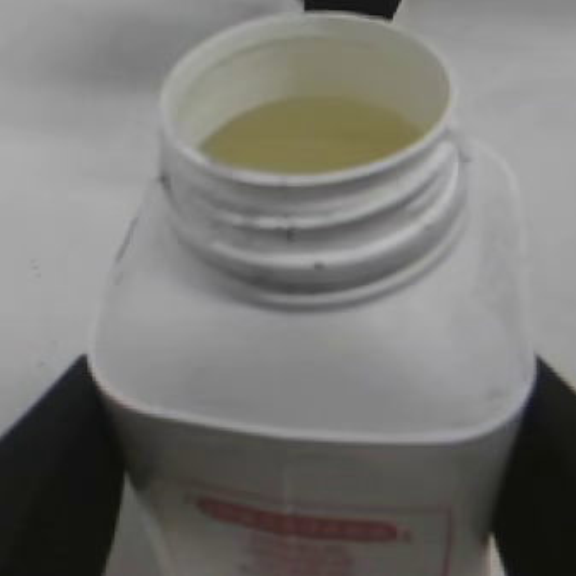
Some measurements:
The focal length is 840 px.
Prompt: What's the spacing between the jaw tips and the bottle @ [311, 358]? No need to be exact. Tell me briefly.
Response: The bottle @ [311, 358] sits 1in from the gripper's fingertips.

